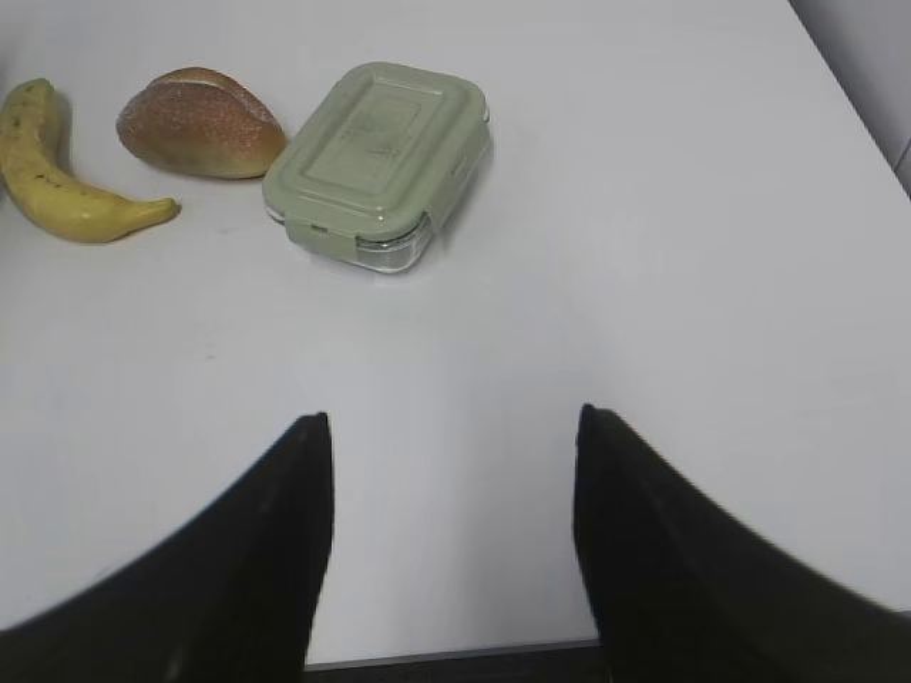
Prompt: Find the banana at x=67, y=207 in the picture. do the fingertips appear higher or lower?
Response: In the picture, the fingertips appear lower than the banana at x=67, y=207.

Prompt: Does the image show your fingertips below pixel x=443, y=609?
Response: No.

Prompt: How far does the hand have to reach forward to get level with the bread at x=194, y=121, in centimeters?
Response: The bread at x=194, y=121: 36.4 cm.

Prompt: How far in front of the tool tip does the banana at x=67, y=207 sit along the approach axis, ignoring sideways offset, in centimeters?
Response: Something like 34.1 cm.

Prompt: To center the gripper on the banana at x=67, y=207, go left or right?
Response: Left, judging by the image.

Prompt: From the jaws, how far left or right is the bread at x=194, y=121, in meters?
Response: Something like 0.158 m to the left.

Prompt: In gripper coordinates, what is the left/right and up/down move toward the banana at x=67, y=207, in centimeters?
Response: The gripper should go 23.7 cm to the left and 4.8 cm down.

